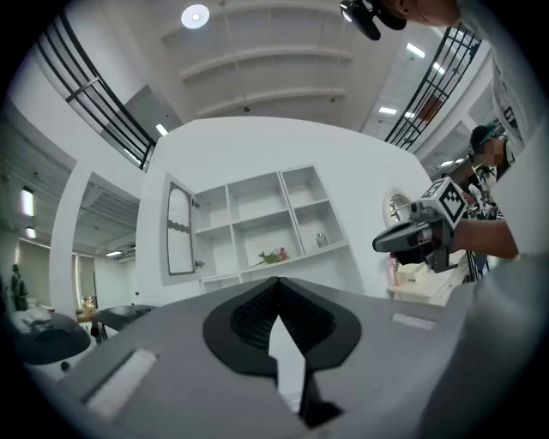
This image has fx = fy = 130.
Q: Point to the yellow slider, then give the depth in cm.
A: not visible
Q: How far away does the white cabinet door sit from the point where this was shot in cm?
A: 66.9 centimetres
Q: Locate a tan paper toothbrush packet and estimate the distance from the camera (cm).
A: tan paper toothbrush packet not visible
